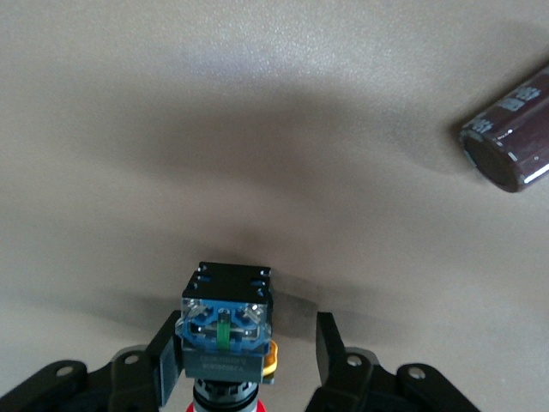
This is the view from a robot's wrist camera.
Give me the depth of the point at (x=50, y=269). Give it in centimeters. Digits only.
15
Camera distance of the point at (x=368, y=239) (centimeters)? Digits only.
14
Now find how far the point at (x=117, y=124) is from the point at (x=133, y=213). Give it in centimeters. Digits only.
4
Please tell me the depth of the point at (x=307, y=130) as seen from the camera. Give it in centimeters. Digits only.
13
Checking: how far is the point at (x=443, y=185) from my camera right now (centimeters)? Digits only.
13
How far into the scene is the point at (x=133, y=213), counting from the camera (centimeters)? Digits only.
14
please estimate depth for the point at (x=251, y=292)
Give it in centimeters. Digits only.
13
